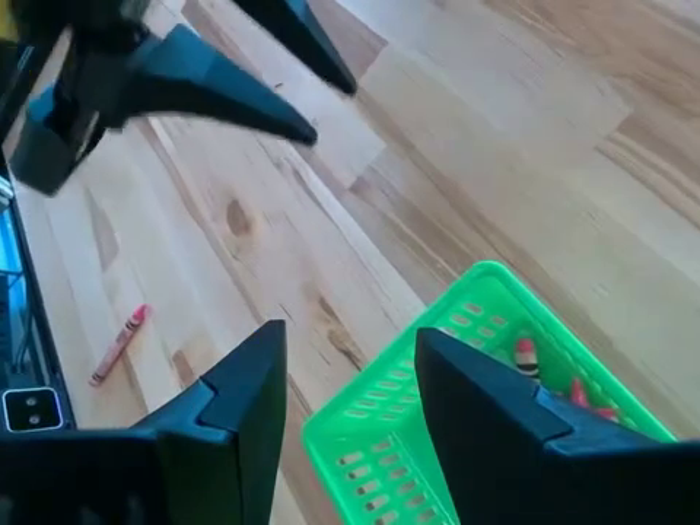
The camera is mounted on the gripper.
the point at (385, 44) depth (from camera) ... 290mm
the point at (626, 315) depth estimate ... 200mm
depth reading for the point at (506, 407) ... 70mm
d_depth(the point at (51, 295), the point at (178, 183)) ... 86mm
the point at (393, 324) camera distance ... 256mm
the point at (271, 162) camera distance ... 325mm
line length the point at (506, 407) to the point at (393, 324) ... 186mm
